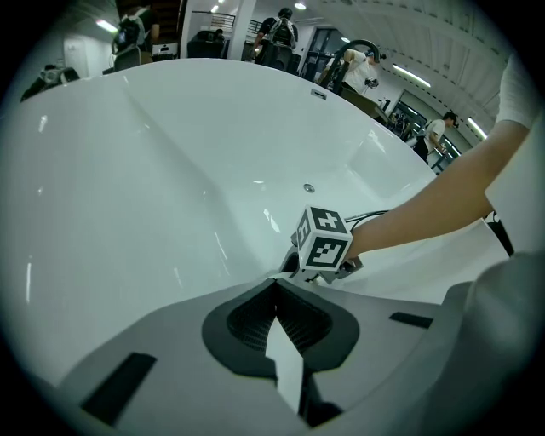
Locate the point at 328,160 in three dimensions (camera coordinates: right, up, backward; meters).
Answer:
(0.369, 0.388, -0.788)

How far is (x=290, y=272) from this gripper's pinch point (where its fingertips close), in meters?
0.179

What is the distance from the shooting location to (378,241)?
0.604 ft

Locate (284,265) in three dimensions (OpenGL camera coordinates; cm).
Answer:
(2.6, -10.7, -28.1)

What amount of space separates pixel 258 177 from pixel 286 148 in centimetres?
19.0

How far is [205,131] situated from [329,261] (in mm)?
478

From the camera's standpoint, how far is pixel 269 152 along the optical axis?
1.718ft

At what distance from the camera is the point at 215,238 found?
1.163ft

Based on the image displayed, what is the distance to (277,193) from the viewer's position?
591 millimetres

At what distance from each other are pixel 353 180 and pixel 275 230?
81.3 centimetres

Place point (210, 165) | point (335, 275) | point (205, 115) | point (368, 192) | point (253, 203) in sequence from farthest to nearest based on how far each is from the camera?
point (368, 192) > point (253, 203) > point (210, 165) > point (205, 115) > point (335, 275)

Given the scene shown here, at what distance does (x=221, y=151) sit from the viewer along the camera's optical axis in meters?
0.411

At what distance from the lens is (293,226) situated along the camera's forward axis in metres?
0.515

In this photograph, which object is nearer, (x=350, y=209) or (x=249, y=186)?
(x=249, y=186)

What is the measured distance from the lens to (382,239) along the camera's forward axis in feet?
0.590

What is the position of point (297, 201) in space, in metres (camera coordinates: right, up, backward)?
(0.114, 0.079, -0.602)

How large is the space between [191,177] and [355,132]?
1.053 metres

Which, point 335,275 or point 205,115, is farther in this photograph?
point 205,115

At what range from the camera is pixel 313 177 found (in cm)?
75.6

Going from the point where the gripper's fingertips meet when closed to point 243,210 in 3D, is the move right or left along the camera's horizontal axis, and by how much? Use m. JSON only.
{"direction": "left", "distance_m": 0.125}

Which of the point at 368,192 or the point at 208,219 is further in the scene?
the point at 368,192

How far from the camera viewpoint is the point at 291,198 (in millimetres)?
601

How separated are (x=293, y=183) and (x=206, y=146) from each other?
0.448 metres

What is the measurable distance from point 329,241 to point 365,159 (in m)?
1.063

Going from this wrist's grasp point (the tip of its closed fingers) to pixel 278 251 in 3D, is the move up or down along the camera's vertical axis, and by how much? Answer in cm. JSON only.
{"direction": "down", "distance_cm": 6.3}

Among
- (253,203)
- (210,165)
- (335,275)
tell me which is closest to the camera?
(335,275)

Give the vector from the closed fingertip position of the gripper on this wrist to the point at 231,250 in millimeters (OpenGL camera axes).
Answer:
(-135, -45, -259)
